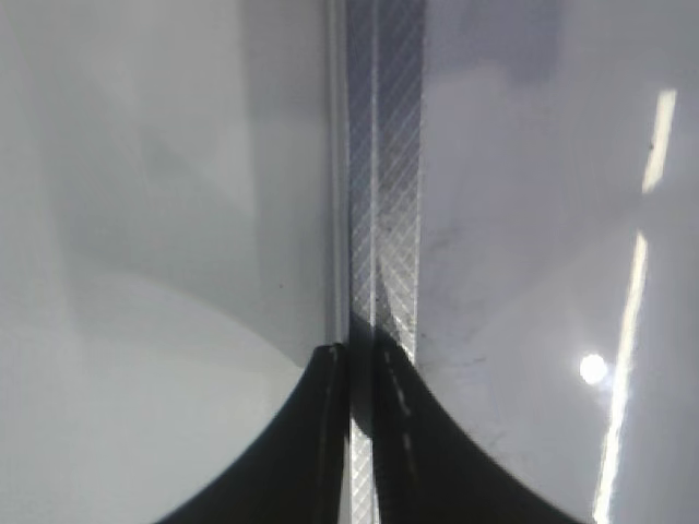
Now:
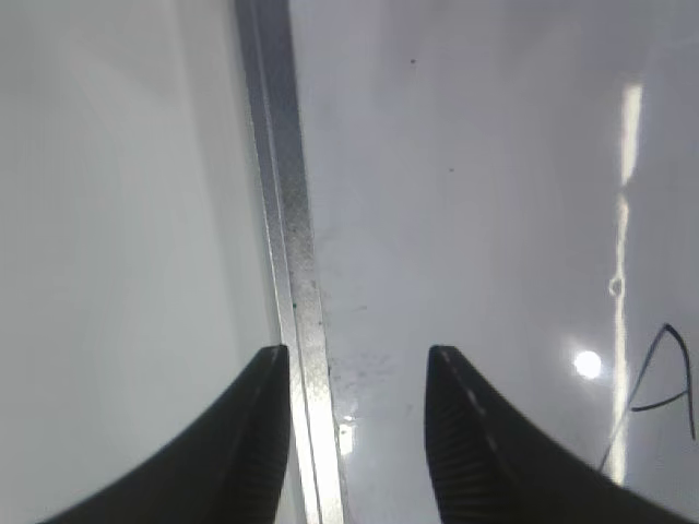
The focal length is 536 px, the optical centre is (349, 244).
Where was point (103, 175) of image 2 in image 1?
[77, 92]
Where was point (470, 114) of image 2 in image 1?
[696, 50]
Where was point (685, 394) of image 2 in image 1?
out of view
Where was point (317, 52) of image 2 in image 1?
out of view
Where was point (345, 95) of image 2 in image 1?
out of view
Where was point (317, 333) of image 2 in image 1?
hidden
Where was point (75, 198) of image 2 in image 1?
[25, 130]
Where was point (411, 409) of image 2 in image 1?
hidden
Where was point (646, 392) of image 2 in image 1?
out of view
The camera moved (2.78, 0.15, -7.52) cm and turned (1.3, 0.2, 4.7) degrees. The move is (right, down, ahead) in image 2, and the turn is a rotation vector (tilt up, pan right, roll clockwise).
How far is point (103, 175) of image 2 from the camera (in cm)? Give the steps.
Match in image 1: (77, 92)
Lens distortion: small
Corrected for the turn = (77, 92) rotated by (-1.3, -0.2, -4.7) degrees = (65, 128)
Parallax in y = 128 - 175 = -47 px
Pixels from centre = 128 - 244 = -116 px
Depth = (focal length · move down - pixels from centre · move ahead) / parallax = (536 · 0.15 - (-116) · (-7.52)) / (-47) = (80.4 - 872.32) / (-47) = -791.92 / (-47) = 16.8 cm
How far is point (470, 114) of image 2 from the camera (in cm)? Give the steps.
Match in image 1: (696, 50)
Lens distortion: small
Corrected for the turn = (696, 50) rotated by (-1.3, -0.2, -4.7) degrees = (674, 37)
Parallax in x = 674 - 470 = 204 px
Pixels from centre = 674 - 349 = 325 px
Depth = (focal length · move right - pixels from centre · move ahead) / parallax = (536 · 2.78 - 325 · (-7.52)) / 204 = (1490.08 - (-2444)) / 204 = 3934.08 / 204 = 19.3 cm
